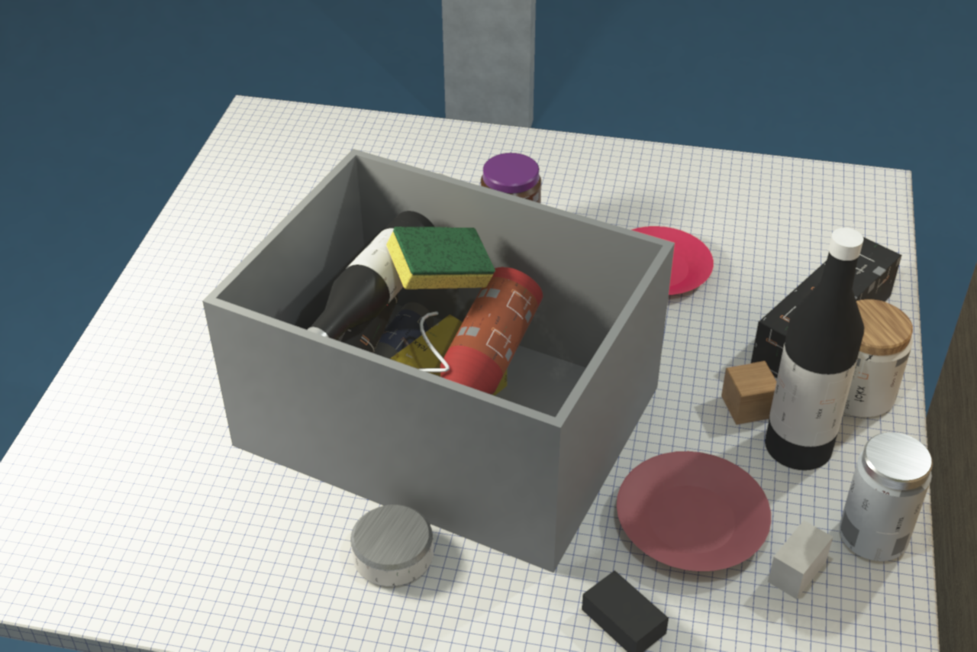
Tell me how far into the scene the jar at (885, 496) sits, measured from the camera. Tell me briefly.
About 1.27 meters from the camera.
So how much further back is the point at (961, 250) than the point at (591, 304), then? Tell me briefly.
Looks like 1.60 meters.
Find the distance between the point at (891, 595) and the camera. Tell me briefly.
The camera is 1.31 meters from the point at (891, 595).
For this image, determine the depth of the bottle at (492, 330). Tell me briefly.
Approximately 1.40 meters.
